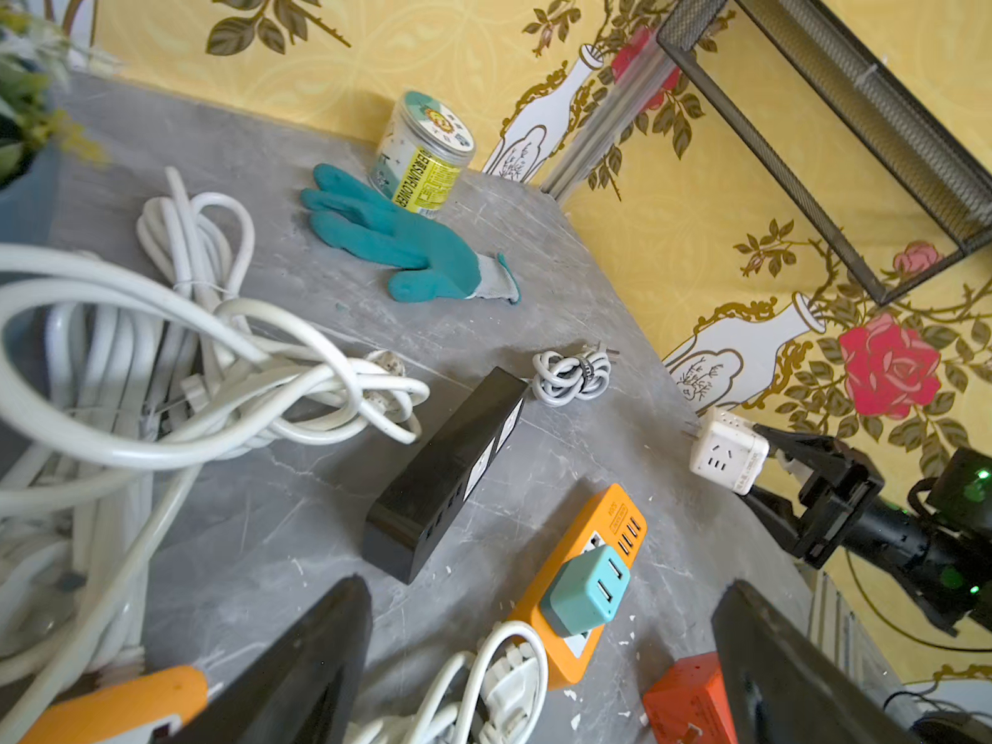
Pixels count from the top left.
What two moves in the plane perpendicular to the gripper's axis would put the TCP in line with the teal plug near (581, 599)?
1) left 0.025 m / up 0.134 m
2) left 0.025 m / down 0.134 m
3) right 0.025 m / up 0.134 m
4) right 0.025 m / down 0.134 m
4

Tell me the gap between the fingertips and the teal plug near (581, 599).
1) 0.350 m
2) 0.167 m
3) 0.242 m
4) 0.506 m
2

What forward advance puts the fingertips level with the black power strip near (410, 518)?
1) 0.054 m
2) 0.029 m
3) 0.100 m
3

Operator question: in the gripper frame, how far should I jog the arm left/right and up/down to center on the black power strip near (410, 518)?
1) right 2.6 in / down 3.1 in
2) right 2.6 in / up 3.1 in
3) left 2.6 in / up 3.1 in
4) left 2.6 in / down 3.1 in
4

